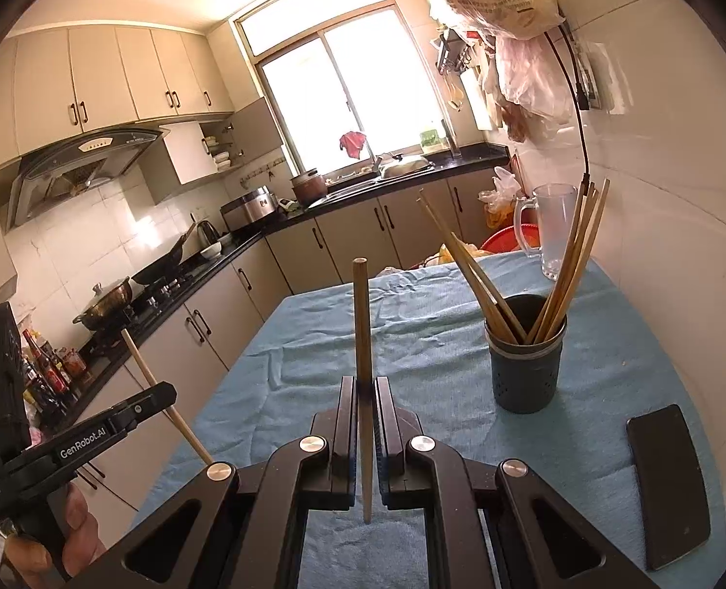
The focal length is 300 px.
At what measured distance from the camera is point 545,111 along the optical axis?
0.475m

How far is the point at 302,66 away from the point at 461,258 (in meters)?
2.230

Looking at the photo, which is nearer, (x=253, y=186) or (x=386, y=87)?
(x=386, y=87)

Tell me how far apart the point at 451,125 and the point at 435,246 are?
833 millimetres

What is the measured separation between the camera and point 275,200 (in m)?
2.048

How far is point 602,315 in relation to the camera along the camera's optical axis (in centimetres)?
31.9

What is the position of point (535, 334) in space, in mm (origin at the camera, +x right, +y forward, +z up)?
(171, 257, -38)

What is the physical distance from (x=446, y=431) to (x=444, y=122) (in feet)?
6.188

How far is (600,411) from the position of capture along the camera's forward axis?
0.704 ft

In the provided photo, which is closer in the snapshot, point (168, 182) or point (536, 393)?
point (536, 393)

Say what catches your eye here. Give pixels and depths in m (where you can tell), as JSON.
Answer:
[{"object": "desk", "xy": [413, 341], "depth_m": 0.432}, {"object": "holder", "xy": [527, 370], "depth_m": 0.229}, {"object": "dark phone", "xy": [670, 485]}, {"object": "clear jug", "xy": [545, 224]}]

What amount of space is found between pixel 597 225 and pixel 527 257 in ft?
1.183

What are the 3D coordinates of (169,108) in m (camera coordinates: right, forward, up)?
(-1.116, 1.202, 1.103)

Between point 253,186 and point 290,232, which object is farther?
point 253,186

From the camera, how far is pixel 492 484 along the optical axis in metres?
0.060

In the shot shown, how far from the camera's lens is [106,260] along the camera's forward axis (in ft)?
3.720

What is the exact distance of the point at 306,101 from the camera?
5.955 ft

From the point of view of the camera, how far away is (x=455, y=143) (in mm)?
1653
